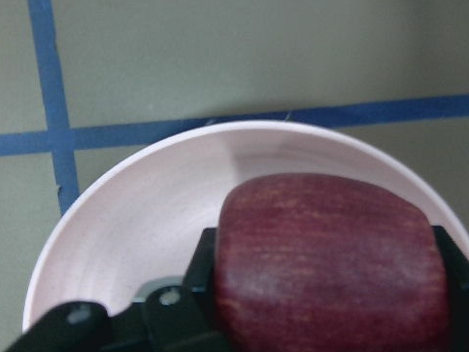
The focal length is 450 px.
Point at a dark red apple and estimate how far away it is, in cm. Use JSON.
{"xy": [331, 279], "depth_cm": 11.5}
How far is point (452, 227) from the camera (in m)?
0.18
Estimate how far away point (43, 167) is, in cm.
20.4
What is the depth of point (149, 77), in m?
0.20
